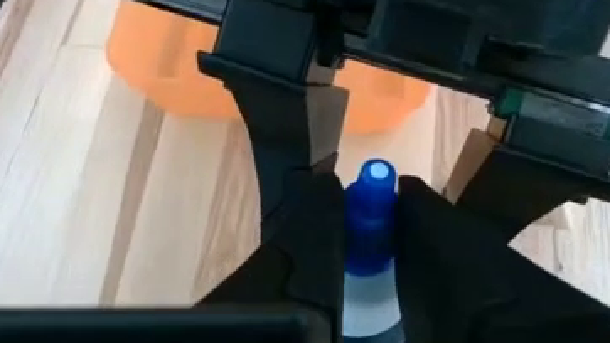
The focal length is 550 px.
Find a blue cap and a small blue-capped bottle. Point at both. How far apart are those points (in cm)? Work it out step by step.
Blue cap: at (371, 194), depth ~ 9.8 cm
Small blue-capped bottle: at (371, 301), depth ~ 10.6 cm
Gap in the image plane ~ 2.2 cm
Depth gap = 10.6 - 9.8 = 0.8 cm
Straight-line distance = sqrt(gap in the image plane**2 + depth gap**2) = sqrt(2.2**2 + 0.8**2) = 2.3 cm
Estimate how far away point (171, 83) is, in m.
0.321
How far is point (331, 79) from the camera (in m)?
0.141
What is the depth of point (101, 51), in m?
0.387
